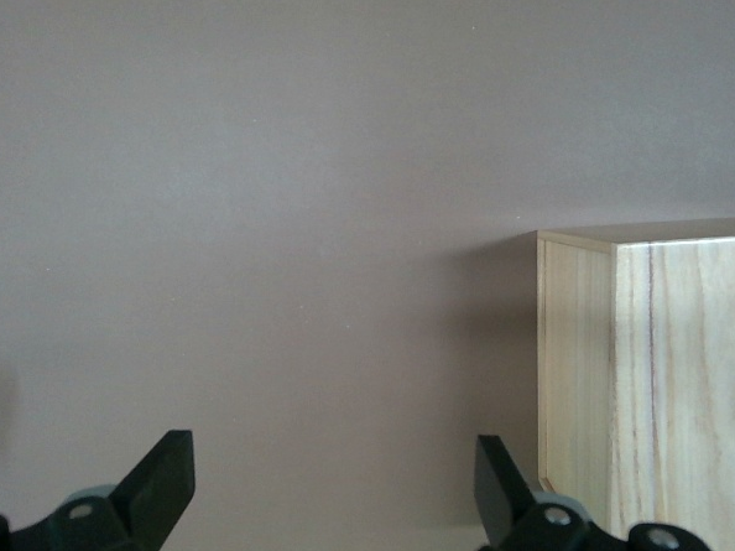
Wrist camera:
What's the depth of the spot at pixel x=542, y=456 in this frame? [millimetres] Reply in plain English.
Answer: It's roughly 643 mm from the lens.
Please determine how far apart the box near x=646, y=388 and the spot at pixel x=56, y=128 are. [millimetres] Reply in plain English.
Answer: I'd say 734 mm.
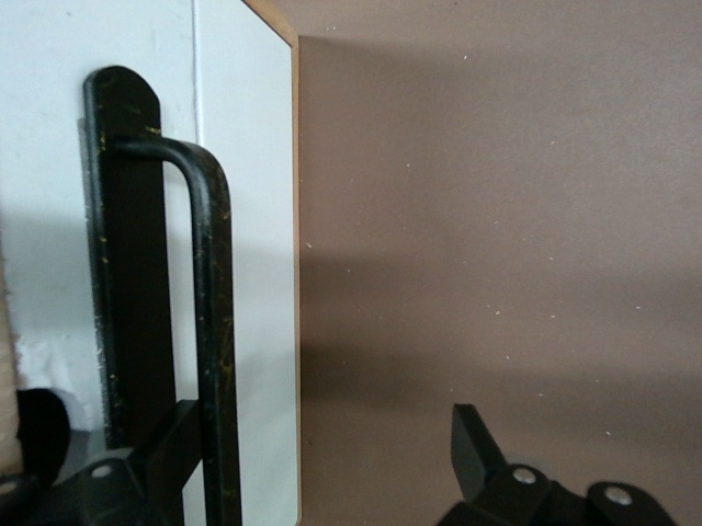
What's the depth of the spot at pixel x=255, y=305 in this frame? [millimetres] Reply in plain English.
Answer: It's roughly 234 mm from the lens.
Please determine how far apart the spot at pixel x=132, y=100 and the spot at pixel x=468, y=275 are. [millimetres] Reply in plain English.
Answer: I'd say 205 mm.
